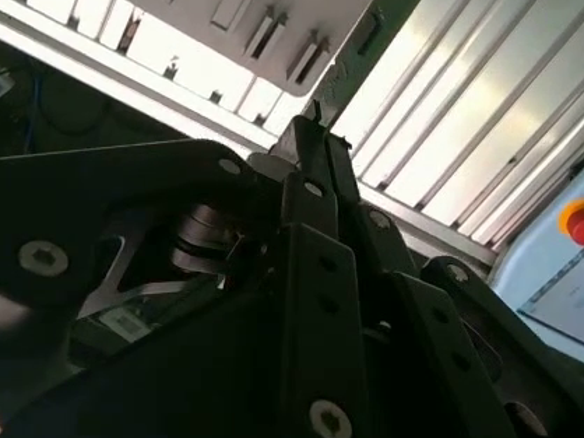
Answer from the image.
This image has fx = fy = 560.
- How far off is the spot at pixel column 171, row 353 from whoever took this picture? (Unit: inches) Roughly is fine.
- Approx. 3 inches
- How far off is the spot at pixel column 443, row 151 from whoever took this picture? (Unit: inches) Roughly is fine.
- Approx. 18 inches
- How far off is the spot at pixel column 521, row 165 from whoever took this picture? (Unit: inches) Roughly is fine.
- Approx. 18 inches
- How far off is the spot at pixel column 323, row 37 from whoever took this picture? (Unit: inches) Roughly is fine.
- Approx. 16 inches
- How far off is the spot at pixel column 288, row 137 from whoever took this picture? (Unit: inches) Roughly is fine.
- Approx. 6 inches
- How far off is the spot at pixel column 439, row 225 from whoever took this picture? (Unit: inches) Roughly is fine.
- Approx. 20 inches
